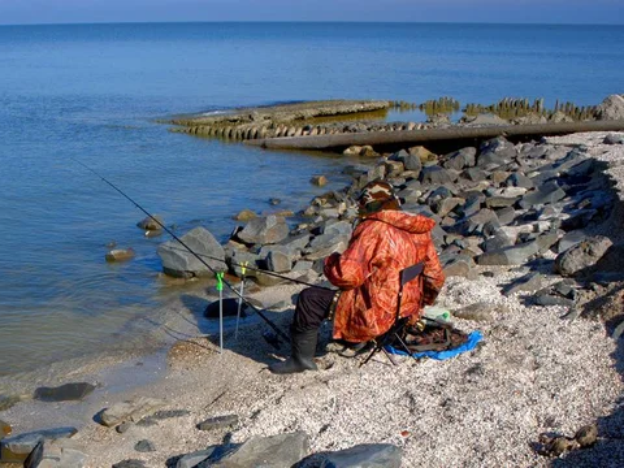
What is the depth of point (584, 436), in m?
5.498
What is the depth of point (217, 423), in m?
6.785
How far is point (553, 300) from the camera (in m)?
8.188
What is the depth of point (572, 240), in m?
10.395
